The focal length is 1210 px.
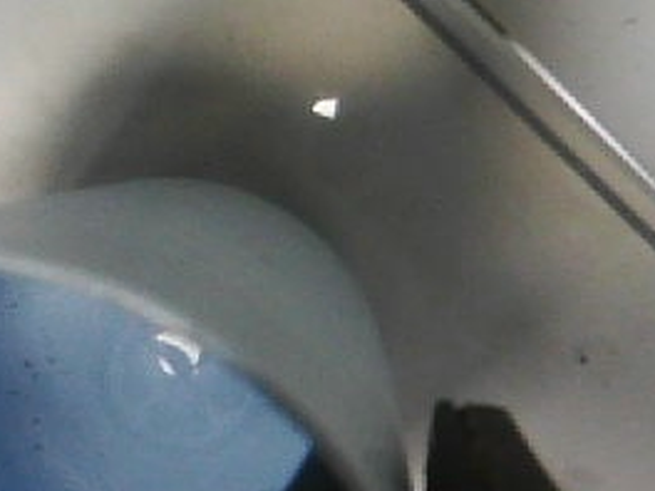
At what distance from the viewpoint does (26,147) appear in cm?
16.9

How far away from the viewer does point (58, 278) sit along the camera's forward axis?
0.15 m

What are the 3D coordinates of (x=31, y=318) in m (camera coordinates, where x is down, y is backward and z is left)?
(0.010, -0.179, 0.042)

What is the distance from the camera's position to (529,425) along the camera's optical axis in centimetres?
17.2

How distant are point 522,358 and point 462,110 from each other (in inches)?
1.42

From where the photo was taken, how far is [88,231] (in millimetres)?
158

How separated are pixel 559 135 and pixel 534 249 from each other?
1.6 centimetres

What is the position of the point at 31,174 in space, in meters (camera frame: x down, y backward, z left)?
(-0.010, -0.170, 0.040)

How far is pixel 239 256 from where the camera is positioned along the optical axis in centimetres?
15.7

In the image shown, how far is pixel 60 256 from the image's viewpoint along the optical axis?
15.2 cm

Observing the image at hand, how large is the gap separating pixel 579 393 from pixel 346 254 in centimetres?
3.8

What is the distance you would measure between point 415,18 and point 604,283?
0.04 m

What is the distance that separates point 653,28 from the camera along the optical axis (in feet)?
0.64

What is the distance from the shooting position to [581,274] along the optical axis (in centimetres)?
16.7

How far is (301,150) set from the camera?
16.7cm

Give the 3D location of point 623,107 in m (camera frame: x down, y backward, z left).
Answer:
(-0.023, -0.197, -0.049)

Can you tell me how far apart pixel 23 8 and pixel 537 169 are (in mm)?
72
